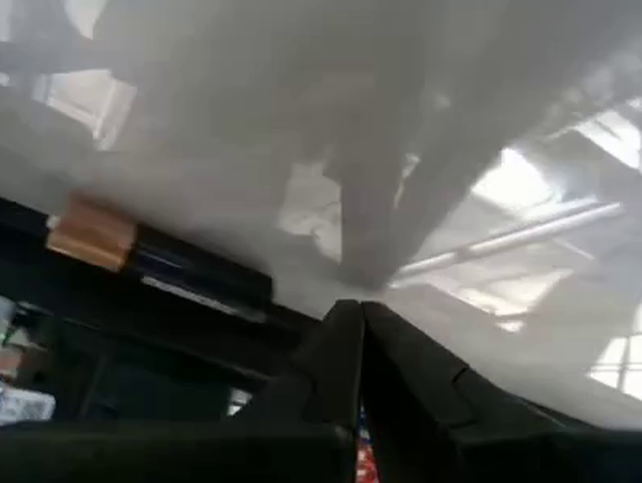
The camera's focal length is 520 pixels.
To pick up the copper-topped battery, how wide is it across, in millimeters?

14 mm

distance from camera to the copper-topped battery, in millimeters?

91 mm

